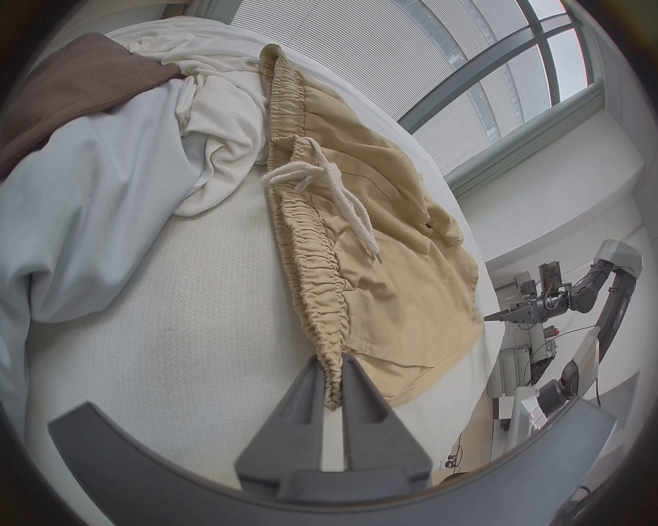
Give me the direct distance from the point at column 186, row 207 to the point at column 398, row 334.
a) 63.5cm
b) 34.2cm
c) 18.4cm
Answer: c
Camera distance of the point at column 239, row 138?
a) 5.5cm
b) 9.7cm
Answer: b
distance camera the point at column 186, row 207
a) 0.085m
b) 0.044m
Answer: a
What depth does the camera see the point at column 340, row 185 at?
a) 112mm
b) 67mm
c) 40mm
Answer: a
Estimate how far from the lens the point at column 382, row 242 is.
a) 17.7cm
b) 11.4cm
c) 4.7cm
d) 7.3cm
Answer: a
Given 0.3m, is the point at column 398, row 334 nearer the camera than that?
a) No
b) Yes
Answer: b
